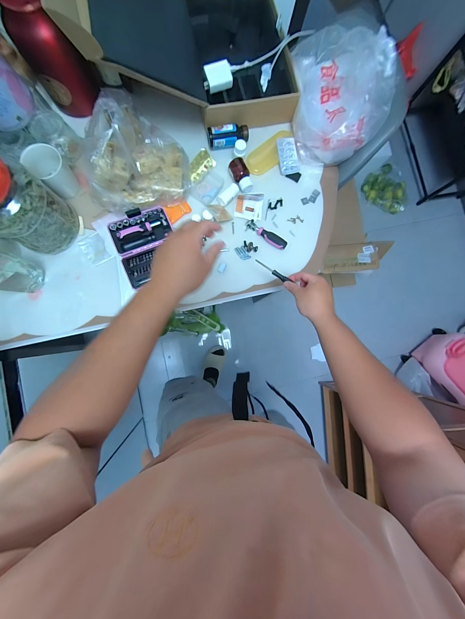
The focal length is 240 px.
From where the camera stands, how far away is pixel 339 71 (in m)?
0.614

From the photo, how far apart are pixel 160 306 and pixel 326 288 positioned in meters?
0.303

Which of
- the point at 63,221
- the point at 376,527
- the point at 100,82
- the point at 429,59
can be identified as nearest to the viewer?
the point at 376,527

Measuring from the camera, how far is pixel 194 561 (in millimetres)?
151

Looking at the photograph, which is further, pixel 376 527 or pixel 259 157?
pixel 259 157

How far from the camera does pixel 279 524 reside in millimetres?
184

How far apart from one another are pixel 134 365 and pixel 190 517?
0.169 metres

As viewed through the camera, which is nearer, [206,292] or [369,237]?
[206,292]

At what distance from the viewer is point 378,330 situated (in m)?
1.509

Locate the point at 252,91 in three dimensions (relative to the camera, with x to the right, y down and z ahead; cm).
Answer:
(5.5, -60.3, 65.5)

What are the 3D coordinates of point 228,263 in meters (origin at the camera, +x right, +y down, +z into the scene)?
(-0.011, -0.122, 0.633)

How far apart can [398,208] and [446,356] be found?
0.905 meters

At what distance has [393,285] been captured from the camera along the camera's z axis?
1524 millimetres

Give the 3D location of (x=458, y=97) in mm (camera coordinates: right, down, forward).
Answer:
(1134, -1066, 1187)

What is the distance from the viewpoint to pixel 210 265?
0.335 m

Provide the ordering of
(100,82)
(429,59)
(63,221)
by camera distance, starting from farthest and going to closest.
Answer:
(429,59), (100,82), (63,221)

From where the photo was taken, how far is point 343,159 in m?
0.643

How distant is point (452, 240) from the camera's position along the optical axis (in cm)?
154.0

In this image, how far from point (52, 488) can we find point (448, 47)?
7.150ft

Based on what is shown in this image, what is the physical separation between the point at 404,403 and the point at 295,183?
60.8 centimetres

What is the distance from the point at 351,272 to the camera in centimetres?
125.2

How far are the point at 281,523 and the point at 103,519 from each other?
0.434 ft

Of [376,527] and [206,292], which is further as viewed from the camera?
[206,292]
